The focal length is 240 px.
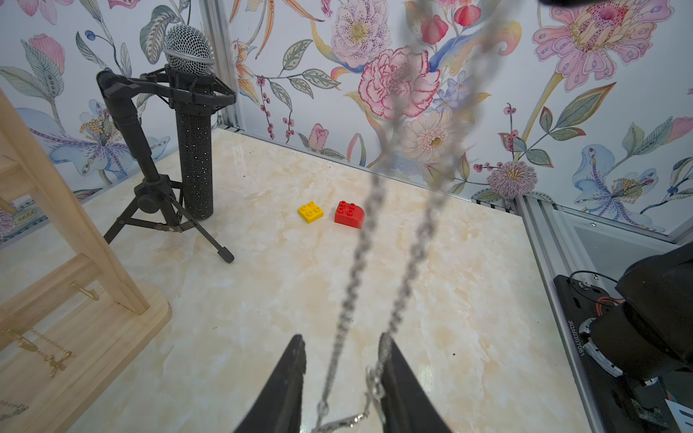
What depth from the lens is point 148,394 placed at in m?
0.224

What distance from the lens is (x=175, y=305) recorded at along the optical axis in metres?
0.284

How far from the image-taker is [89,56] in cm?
36.5

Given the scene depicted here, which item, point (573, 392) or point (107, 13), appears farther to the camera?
point (107, 13)

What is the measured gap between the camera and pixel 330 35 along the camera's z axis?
488 millimetres

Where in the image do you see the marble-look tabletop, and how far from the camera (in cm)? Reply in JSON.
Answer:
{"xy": [263, 299], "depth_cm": 30.1}

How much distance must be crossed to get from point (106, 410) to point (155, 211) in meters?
0.182

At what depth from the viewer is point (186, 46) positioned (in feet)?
0.871

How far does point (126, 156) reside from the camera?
45.2cm

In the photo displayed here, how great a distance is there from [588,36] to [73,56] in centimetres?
76.5

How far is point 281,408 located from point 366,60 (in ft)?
1.788

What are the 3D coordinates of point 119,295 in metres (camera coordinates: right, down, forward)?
(-0.231, 0.082, 0.250)

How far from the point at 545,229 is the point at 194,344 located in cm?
58.6

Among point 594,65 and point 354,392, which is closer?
point 354,392

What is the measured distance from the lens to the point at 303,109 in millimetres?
597

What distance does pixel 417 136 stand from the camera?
1.773 feet

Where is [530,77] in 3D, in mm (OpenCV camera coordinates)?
(325, -217, 420)

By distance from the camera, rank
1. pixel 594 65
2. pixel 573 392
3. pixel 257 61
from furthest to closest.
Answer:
pixel 257 61 → pixel 594 65 → pixel 573 392
